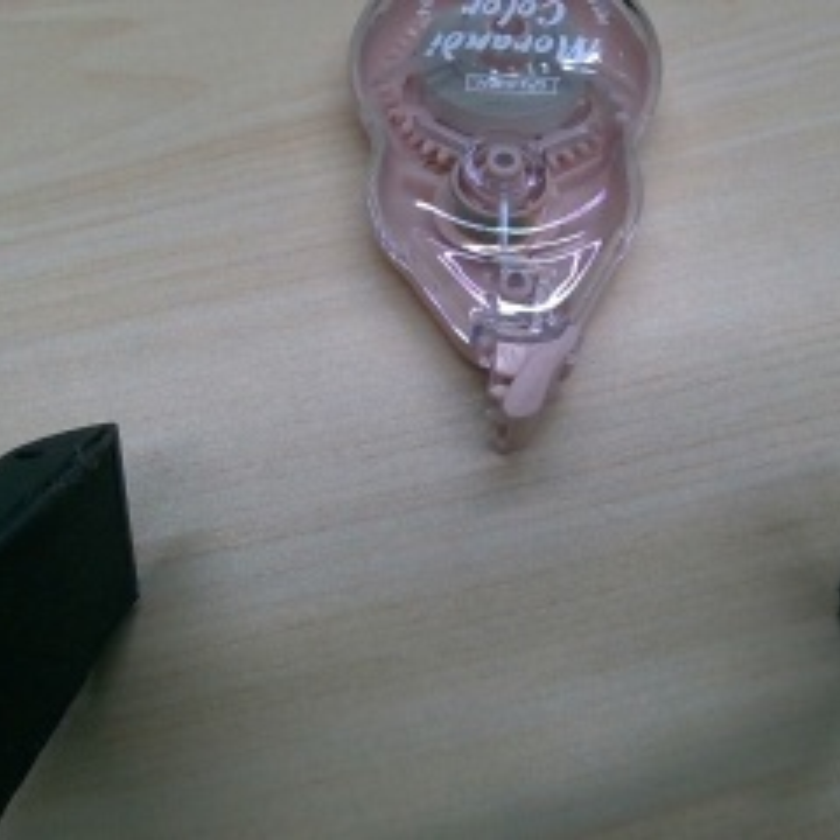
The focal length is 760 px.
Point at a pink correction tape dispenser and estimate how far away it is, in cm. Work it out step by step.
Location: (505, 85)
Edge pixels: (376, 224), (631, 224)
Span in the image = 631 − 376 = 255 px
Actual span ≈ 3.8 cm
Distance from the camera = focal length × actual span ÷ span in the image = 760 × 3.8 ÷ 255 = 11.3 cm
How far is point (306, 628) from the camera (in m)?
0.097
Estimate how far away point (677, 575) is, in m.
0.099
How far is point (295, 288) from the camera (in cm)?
12.0
